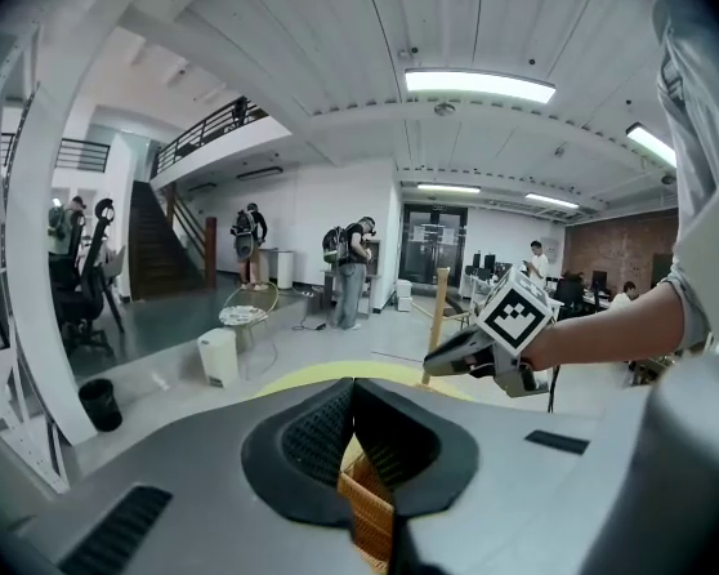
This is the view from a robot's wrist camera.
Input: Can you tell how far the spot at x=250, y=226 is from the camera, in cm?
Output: 306.8 cm
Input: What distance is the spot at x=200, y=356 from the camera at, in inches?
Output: 54.4 in
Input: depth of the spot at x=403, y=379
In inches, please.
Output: 21.9 in
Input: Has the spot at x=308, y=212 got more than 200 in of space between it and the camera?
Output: no
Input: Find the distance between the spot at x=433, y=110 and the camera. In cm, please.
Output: 165.0 cm
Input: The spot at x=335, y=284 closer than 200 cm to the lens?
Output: no
